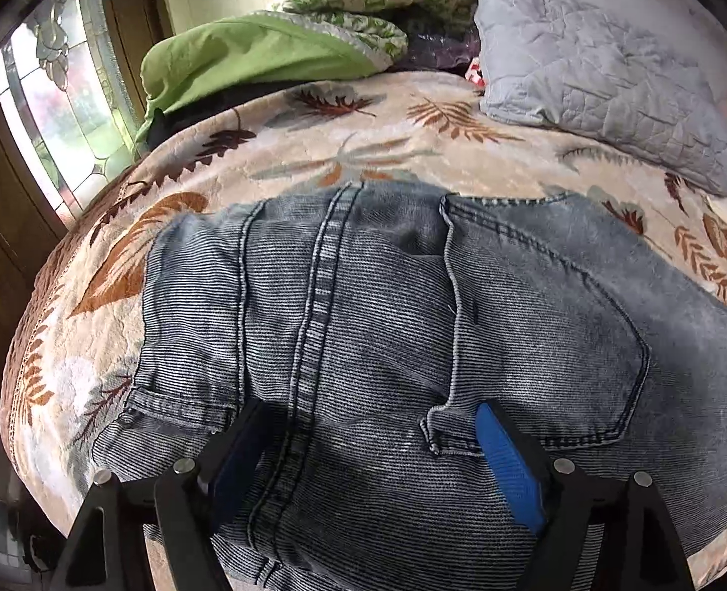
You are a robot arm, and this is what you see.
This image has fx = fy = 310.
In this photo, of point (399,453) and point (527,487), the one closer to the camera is point (527,487).
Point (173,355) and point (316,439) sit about 0.07m from each other.
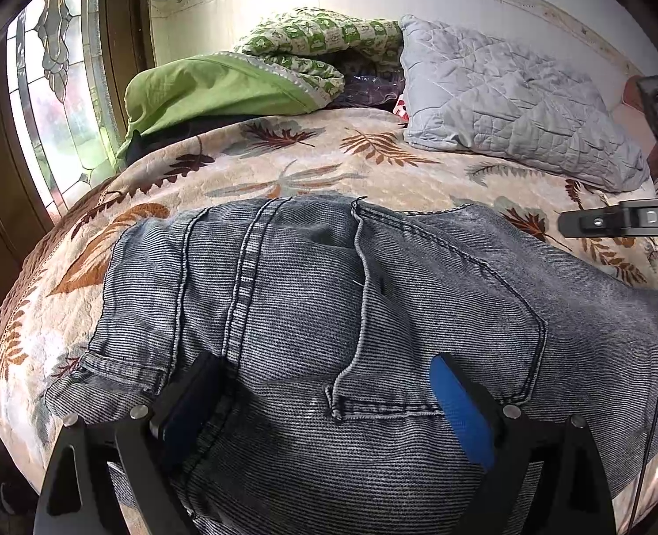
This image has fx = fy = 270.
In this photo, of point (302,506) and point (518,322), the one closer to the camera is point (302,506).
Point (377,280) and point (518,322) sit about 0.09m from each other.
